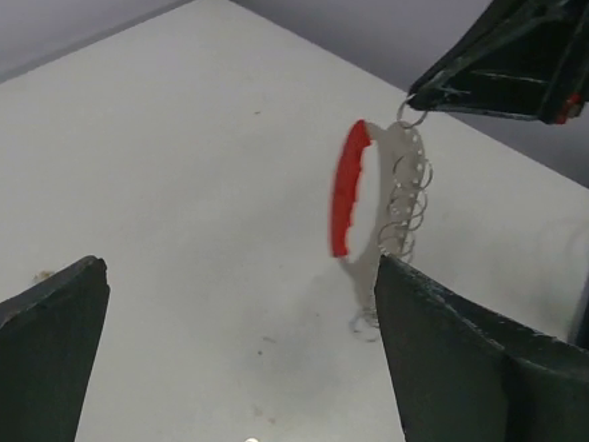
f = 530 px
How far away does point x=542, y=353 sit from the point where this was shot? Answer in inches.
about 3.4 in

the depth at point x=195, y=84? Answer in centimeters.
about 71.2 cm

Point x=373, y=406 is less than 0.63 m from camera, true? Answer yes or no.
yes

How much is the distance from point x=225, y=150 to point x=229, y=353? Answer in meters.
about 0.268 m

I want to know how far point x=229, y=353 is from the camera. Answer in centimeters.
about 46.3 cm

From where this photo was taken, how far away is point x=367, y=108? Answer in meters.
about 0.763 m

